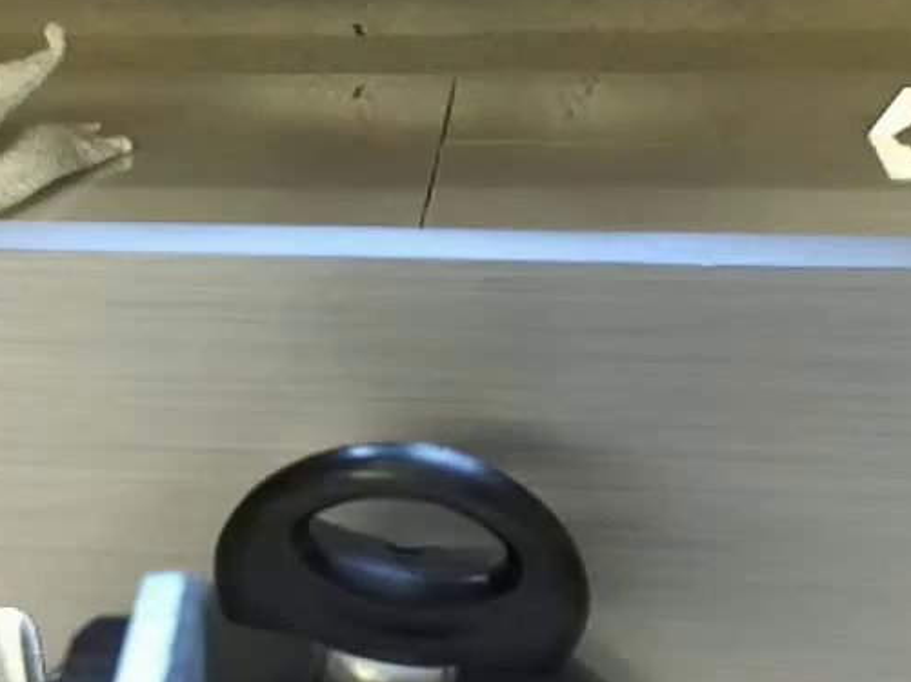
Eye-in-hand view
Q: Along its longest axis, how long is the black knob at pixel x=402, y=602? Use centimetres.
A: 7.8 cm
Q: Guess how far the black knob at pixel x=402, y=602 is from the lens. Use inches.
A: 11.2 in
